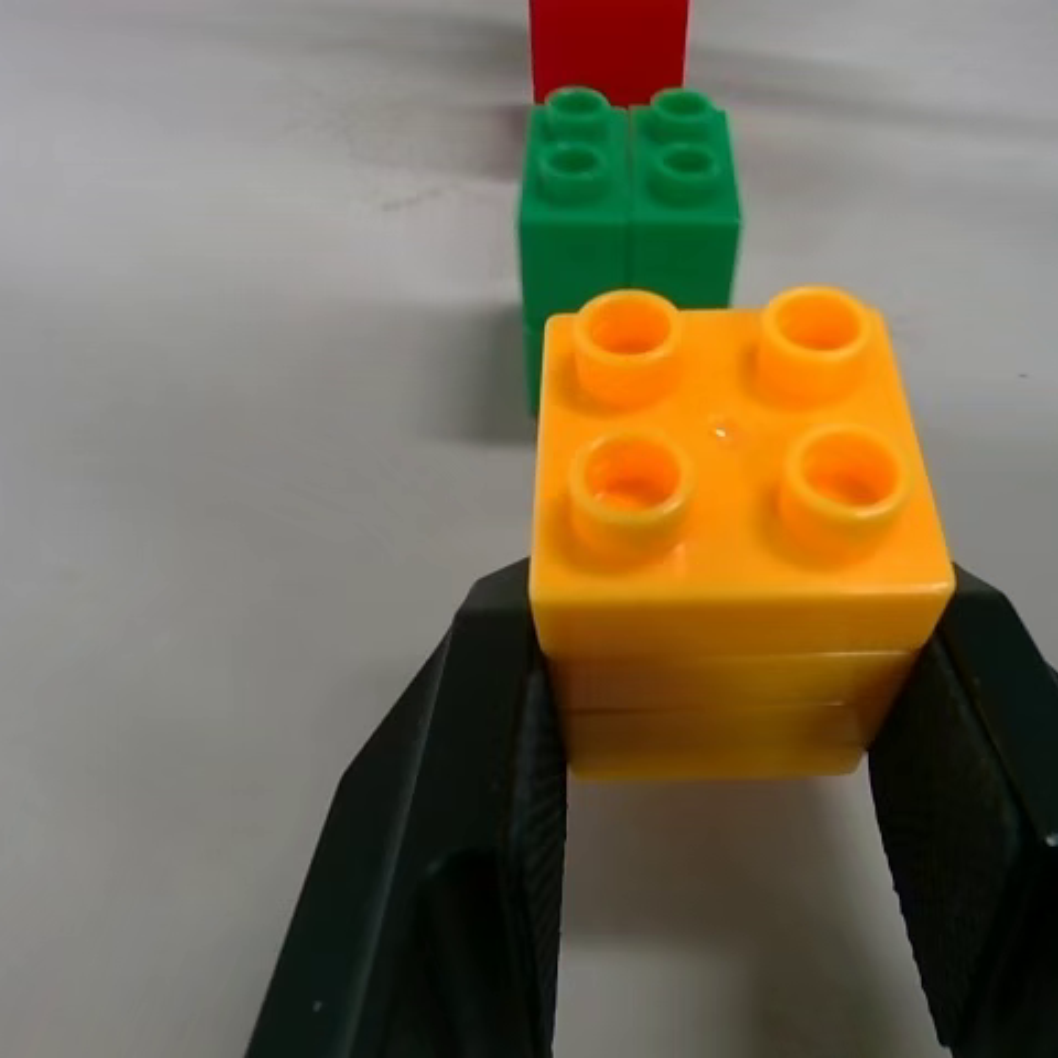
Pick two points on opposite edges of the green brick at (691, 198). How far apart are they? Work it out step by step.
Actual span ≈ 1.5 cm
Edge pixels: (634, 197), (738, 199)
Span in the image = √((738 - 634)² + (199 - 197)²) = 104 px
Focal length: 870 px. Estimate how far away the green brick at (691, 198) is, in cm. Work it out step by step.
Distance from the camera = focal length × actual span / span in the image = 870 × 1.5 / 104 = 12.5 cm
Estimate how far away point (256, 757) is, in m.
0.108
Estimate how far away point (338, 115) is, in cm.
21.8
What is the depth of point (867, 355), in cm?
7.7
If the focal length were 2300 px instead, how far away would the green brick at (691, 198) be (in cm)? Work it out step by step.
Distance from the camera = focal length × actual span / span in the image = 2300 × 1.5 / 104 = 33.2 cm
